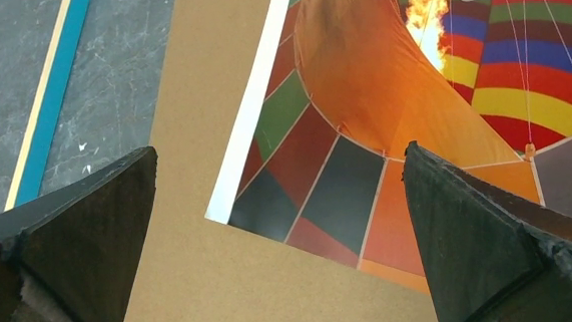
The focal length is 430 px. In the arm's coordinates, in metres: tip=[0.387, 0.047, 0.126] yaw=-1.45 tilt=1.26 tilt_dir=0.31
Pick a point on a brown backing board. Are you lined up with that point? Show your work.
Brown backing board: pixel (230, 288)
Spot straight below the gripper: (380, 191)
Offset right in the image ≈ -0.103 m
Offset up in the image ≈ -0.055 m
Image right, in the arm's axes = (cos(yaw), sin(yaw)) = (cos(-1.45), sin(-1.45)) = (0.121, -0.993)
Image up, in the arm's axes = (-sin(yaw), cos(yaw)) = (0.993, 0.121)
Move = offset right × image right + offset up × image up = -0.103 × (0.121, -0.993) + (-0.055) × (0.993, 0.121) = (-0.067, 0.096) m
Target = tip + move = (0.387, 0.047) + (-0.067, 0.096) = (0.320, 0.143) m
Length of the move = √((-0.067)² + 0.096²) = 0.117 m
Lined up (within 0.02 m)? 0.117 ≥ 0.02, so no
